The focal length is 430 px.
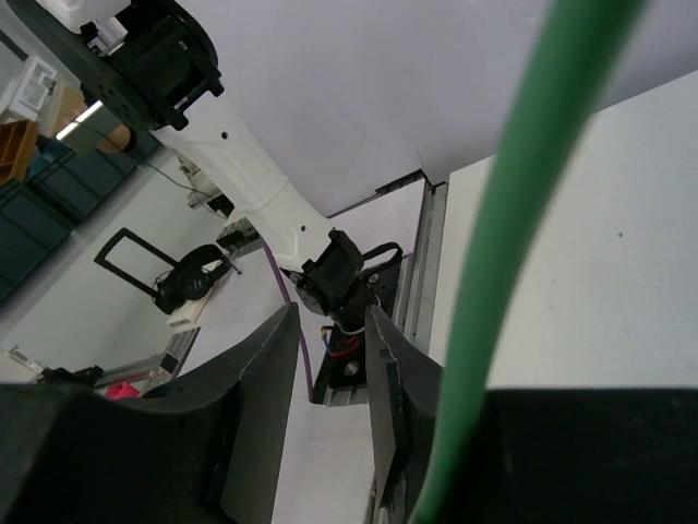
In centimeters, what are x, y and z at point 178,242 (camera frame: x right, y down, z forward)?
(-110.2, -16.5, 274.4)

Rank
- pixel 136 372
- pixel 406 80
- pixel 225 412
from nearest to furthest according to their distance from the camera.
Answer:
1. pixel 225 412
2. pixel 406 80
3. pixel 136 372

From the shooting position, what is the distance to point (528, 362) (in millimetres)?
395

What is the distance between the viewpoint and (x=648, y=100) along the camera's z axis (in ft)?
1.77

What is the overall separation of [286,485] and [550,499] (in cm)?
50.1

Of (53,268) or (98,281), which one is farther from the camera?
(98,281)

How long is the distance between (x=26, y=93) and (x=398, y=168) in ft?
8.02

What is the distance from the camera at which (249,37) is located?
652mm

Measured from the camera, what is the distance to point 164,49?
0.34 meters

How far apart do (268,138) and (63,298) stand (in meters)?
1.97

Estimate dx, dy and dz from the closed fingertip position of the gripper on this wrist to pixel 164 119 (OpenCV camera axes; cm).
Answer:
(-14.8, -14.0, 20.3)

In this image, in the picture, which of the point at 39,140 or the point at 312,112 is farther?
the point at 39,140

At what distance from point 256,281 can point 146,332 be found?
1884mm

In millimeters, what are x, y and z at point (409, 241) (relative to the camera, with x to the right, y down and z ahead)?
(90, -40, 644)

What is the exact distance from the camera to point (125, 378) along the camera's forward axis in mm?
882

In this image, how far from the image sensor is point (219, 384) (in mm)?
79

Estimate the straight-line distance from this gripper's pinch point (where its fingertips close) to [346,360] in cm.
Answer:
39.9

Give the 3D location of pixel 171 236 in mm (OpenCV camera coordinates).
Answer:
(-1137, -205, 2724)

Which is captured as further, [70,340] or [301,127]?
[70,340]

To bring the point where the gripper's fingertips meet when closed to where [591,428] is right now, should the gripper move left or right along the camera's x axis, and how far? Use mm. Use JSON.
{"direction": "right", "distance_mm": 24}

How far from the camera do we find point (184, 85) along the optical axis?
35.6cm

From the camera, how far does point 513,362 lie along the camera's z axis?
40.4 cm

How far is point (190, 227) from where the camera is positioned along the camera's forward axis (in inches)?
111.82

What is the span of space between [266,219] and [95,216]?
2407mm

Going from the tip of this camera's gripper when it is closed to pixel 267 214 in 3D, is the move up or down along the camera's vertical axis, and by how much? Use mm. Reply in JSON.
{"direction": "up", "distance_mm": 71}

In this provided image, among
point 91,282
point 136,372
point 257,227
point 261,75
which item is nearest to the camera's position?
point 257,227

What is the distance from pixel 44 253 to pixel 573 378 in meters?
2.49
